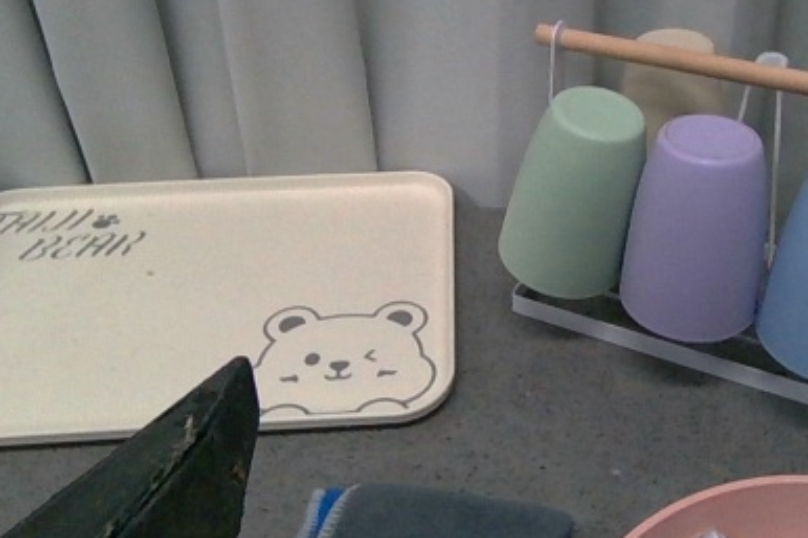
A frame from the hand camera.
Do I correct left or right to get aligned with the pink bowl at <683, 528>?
Right.

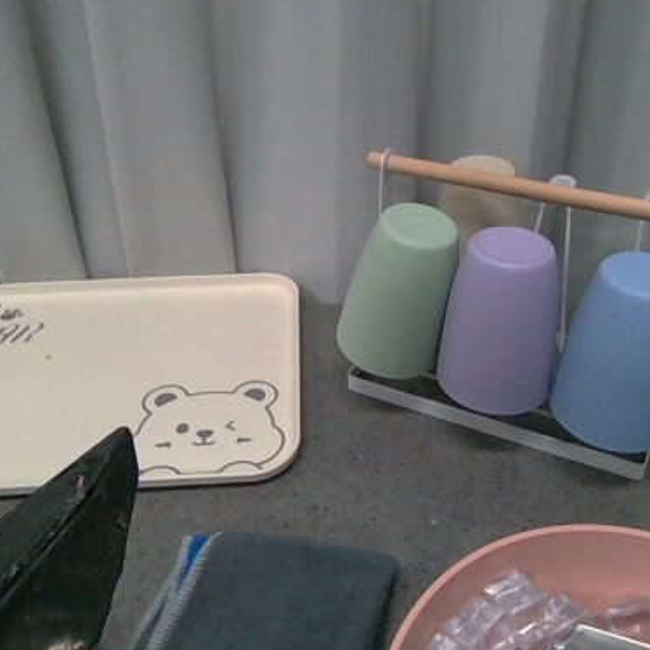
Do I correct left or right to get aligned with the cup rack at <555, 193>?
Right.

